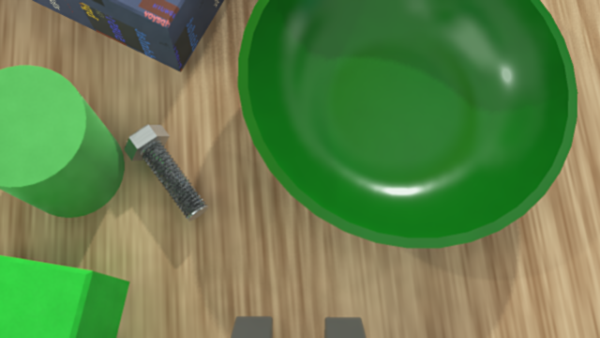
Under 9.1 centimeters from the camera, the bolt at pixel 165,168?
No.
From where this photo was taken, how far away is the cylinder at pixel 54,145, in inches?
5.4
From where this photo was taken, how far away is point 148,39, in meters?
0.177
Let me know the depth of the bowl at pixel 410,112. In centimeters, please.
19.0
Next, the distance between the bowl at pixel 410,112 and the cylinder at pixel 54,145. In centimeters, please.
11.4
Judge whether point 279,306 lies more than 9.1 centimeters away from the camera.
Yes.
